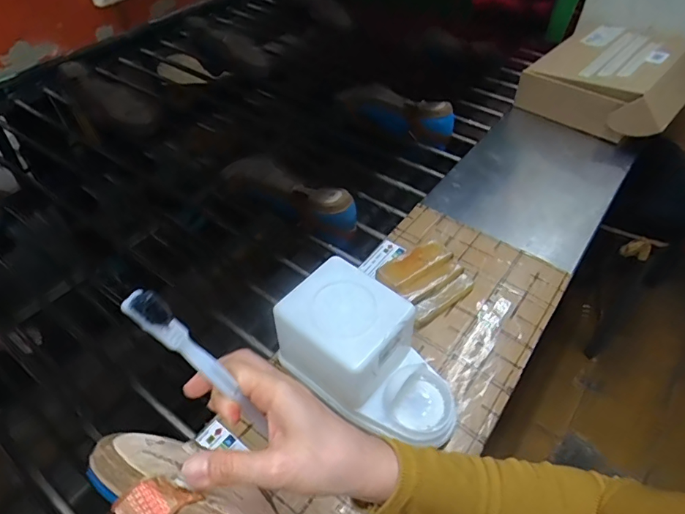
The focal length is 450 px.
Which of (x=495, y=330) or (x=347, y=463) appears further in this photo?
(x=495, y=330)

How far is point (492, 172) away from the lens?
74.7cm

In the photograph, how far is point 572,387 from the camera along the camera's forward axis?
1.362 meters

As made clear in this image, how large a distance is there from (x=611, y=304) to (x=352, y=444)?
1.530m

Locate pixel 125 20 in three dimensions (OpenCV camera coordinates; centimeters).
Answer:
(-11.6, -12.7, 24.2)

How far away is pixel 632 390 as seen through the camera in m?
1.421

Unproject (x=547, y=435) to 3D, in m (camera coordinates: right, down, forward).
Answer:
(0.564, 0.490, 1.238)

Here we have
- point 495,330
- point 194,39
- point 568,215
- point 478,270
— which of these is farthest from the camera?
point 194,39

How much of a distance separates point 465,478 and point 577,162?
2.432ft

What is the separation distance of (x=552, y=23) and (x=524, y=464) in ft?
3.925

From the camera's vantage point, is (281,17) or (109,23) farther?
(281,17)

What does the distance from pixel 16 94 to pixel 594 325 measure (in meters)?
1.735

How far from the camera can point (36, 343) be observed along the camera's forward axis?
89.4cm

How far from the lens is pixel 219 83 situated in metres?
1.142

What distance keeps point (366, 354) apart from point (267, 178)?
392mm

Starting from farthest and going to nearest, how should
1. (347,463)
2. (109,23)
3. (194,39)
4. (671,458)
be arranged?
(671,458), (194,39), (347,463), (109,23)

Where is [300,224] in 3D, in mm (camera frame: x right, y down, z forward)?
(-68, -53, 730)

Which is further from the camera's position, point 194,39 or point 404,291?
point 194,39

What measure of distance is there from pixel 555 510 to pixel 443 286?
0.282 m

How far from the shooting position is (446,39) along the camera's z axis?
42.55 inches

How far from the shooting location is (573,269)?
61.1cm

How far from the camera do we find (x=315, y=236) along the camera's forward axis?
722 mm

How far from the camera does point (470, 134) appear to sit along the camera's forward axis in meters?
0.933
